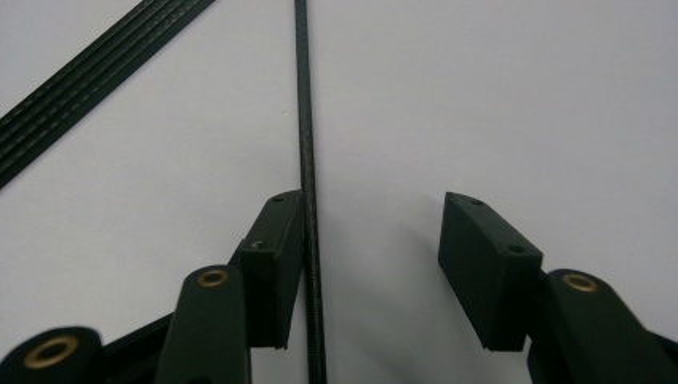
Q: Compare the depth of the point at (152, 159) and the point at (184, 53); which is closer to the camera?
(A) the point at (184, 53)
(B) the point at (152, 159)
A: B
Q: how far away is the point at (240, 236) from the camera in this shot
(A) 18.0 centimeters
(B) 11.8 centimeters
A: B
Q: What's the distance from my viewpoint to the point at (291, 165)?
(A) 21.4 centimeters
(B) 12.9 centimeters
A: B
Q: Can you tell how far the point at (296, 167) is from the camera?
(A) 4.1 centimeters
(B) 12.9 centimeters
(C) 8.8 centimeters
(D) 6.0 centimeters
A: B
Q: Does the point at (462, 165) lie beyond 7 centimeters of the camera?
(A) Yes
(B) No
A: A
Q: I'm checking: the point at (264, 98) further than 20 centimeters from the camera?
(A) No
(B) Yes
A: A
Q: How far would I have to move to get from the point at (184, 53) to the point at (240, 236) in a straight line?
(A) 9.2 centimeters
(B) 17.6 centimeters
A: A
